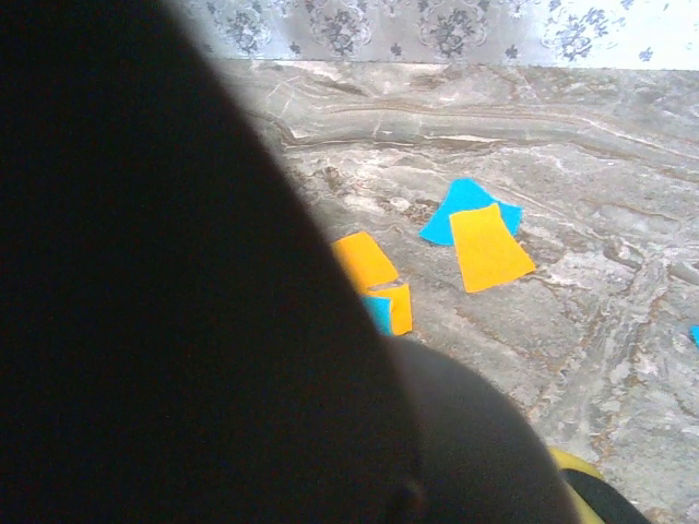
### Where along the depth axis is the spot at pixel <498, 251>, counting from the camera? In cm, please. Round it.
31 cm

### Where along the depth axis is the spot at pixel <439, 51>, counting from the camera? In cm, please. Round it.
44 cm

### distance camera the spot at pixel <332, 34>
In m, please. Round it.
0.45 m

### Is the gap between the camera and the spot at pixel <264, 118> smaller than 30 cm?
No

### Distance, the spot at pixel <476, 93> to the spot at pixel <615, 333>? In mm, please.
257 mm

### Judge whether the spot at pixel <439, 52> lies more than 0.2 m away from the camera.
Yes

